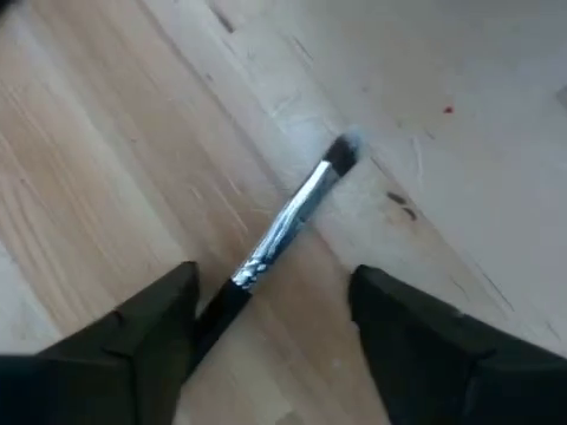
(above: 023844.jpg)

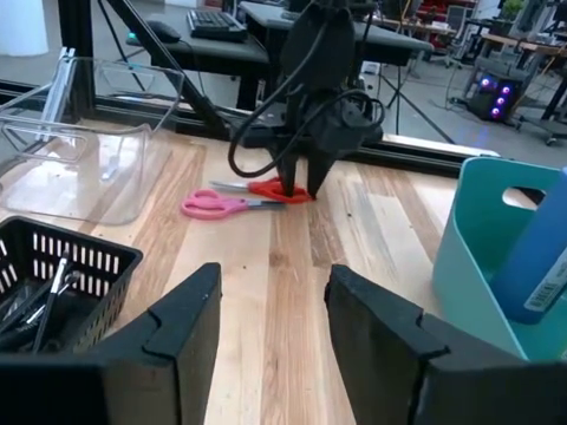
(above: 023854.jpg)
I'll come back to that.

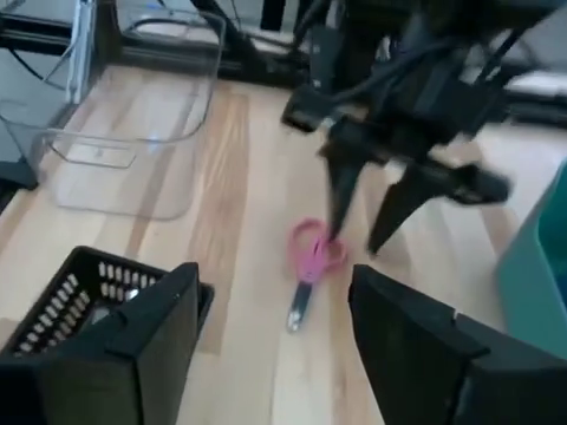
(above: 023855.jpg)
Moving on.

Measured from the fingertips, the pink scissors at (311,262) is 260mm away.
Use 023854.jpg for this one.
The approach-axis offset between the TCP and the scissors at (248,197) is 361mm.
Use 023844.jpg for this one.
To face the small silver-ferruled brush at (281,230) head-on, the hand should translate 0mm to the right and 18mm up.
